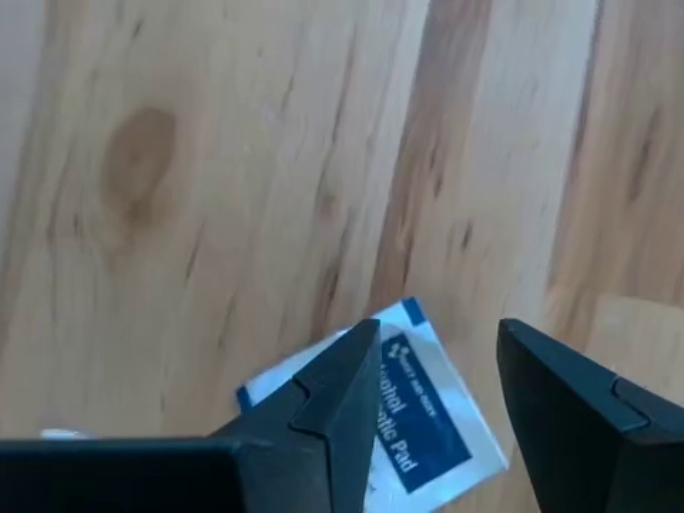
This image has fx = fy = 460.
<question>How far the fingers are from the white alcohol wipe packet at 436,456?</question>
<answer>roughly 3.3 cm</answer>
